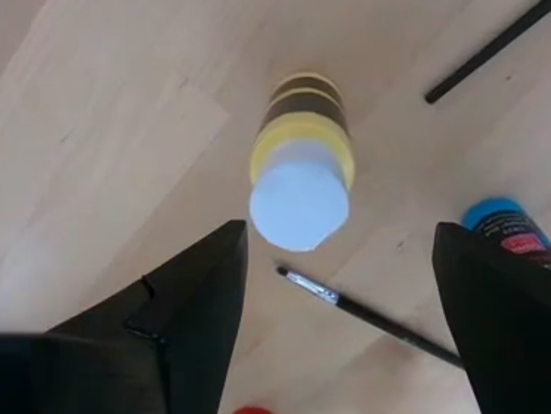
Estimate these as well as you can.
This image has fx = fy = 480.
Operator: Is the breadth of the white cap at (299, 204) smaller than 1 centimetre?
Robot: no
